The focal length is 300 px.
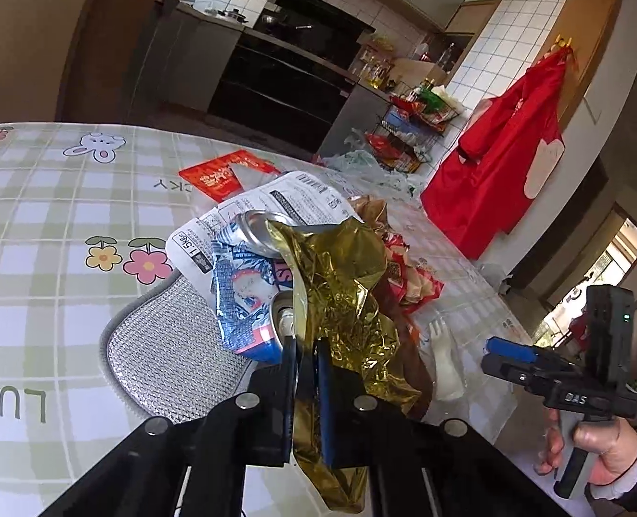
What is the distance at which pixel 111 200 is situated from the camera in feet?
0.78

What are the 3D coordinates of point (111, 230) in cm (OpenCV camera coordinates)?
(-18.0, -2.7, 21.3)

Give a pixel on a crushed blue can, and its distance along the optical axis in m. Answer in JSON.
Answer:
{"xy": [244, 300], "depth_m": 0.181}

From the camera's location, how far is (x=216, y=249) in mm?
198

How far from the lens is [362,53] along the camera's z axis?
208.4 cm

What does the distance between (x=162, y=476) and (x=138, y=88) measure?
1.67 meters

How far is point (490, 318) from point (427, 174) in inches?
52.69

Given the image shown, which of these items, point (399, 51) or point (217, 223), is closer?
point (217, 223)

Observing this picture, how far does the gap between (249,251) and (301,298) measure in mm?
90

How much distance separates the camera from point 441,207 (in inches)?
46.07

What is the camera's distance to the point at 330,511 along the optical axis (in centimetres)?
13.4

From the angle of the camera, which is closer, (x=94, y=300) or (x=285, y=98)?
(x=94, y=300)

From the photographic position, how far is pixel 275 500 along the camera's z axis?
12.7 cm

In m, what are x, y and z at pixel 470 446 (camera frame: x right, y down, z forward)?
(0.040, 0.048, 0.058)

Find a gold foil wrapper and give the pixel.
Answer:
[345, 305]

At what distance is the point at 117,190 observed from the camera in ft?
0.83

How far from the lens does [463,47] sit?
153.8cm

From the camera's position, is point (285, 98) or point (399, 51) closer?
point (285, 98)

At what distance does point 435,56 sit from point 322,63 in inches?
35.17
